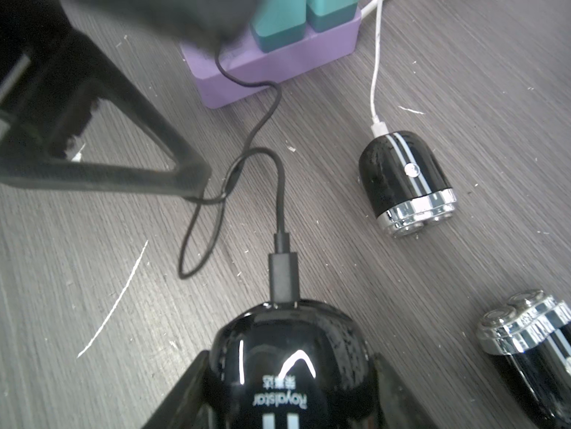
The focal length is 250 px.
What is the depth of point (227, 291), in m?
0.175
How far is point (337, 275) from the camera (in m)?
0.180
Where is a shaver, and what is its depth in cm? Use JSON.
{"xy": [407, 185], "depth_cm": 16.5}
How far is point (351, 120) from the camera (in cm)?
22.3
